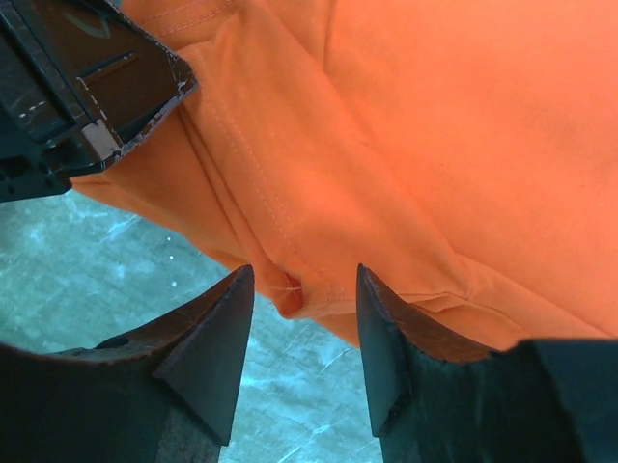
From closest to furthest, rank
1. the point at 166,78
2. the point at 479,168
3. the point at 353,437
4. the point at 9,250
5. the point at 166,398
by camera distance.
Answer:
the point at 166,398
the point at 166,78
the point at 479,168
the point at 353,437
the point at 9,250

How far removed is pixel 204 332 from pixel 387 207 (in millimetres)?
117

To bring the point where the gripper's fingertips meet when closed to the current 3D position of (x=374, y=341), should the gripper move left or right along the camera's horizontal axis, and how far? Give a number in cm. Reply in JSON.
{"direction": "right", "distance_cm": 2.0}

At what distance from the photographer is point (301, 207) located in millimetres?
177

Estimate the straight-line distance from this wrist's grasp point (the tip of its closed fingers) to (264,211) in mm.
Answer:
44

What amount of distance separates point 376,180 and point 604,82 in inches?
4.38

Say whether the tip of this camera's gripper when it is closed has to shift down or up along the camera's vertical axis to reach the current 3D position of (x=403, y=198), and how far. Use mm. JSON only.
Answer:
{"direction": "up", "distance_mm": 34}

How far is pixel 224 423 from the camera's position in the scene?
107 mm

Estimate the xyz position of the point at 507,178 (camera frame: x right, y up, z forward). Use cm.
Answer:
(9.2, 2.4, 18.2)

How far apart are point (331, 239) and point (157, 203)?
0.288 feet

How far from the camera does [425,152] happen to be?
186mm

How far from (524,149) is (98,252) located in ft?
0.781

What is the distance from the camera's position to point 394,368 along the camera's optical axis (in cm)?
7.5

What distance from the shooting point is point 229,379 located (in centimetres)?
11.2

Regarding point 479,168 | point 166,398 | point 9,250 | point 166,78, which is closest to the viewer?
point 166,398

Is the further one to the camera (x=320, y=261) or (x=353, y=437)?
(x=353, y=437)

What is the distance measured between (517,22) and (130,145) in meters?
0.175

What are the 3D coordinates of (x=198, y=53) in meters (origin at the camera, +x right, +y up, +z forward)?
(-0.060, 0.089, 0.190)

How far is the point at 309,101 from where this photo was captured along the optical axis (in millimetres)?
186

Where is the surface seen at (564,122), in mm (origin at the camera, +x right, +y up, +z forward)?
(115, 50, 175)

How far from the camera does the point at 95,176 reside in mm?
185

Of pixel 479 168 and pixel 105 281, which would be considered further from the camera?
pixel 105 281

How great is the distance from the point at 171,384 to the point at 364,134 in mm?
150

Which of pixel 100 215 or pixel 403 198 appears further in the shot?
pixel 100 215

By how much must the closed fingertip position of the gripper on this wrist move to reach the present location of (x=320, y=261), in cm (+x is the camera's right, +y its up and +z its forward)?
(0.7, 0.4, 2.5)

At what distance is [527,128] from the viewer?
0.582ft

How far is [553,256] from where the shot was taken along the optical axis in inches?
7.21
